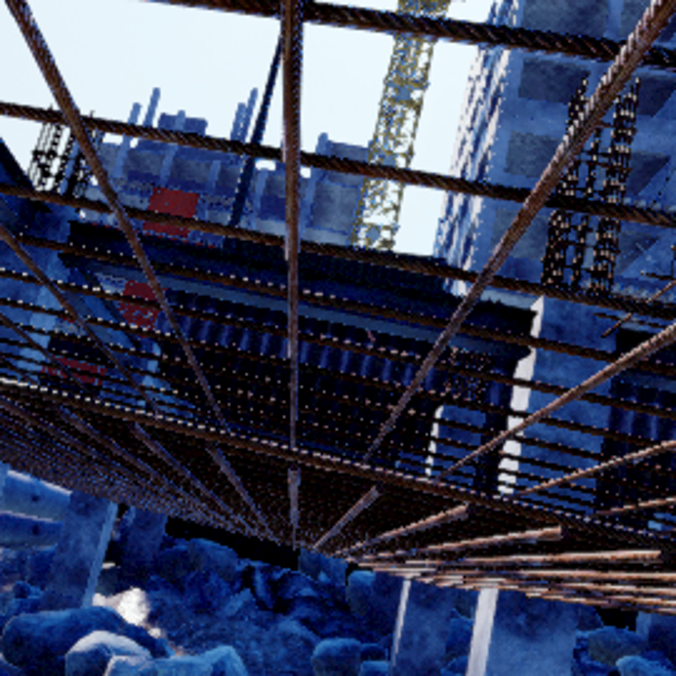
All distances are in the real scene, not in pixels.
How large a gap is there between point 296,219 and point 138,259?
2.19ft

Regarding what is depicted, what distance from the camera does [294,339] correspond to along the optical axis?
9.17ft

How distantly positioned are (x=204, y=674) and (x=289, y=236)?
568 centimetres

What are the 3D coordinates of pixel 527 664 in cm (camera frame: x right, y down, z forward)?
(136, 250, 653)

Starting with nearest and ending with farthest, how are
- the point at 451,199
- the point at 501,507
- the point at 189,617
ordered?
the point at 501,507, the point at 189,617, the point at 451,199

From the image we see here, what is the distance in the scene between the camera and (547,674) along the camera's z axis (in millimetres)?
6520

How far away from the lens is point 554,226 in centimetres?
794

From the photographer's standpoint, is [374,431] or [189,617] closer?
[189,617]

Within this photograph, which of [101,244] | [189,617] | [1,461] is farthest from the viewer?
[189,617]

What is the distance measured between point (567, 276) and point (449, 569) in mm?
33005

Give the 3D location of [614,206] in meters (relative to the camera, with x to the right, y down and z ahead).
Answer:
(0.50, -0.25, 1.66)

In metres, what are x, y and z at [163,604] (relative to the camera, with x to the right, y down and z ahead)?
(-3.33, 4.99, 14.62)

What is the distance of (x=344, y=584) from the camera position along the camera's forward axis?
1791 centimetres

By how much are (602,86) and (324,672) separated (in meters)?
12.3

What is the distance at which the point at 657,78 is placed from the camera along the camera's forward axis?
41.2 meters

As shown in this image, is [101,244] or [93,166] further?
[101,244]

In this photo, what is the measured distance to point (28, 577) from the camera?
16.3 metres

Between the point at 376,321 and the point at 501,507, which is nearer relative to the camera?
the point at 501,507

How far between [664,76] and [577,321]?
3788 centimetres

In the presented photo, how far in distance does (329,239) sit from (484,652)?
5988cm

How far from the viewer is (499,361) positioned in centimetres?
2015

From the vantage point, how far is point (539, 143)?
136 feet

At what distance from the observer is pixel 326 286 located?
7560mm
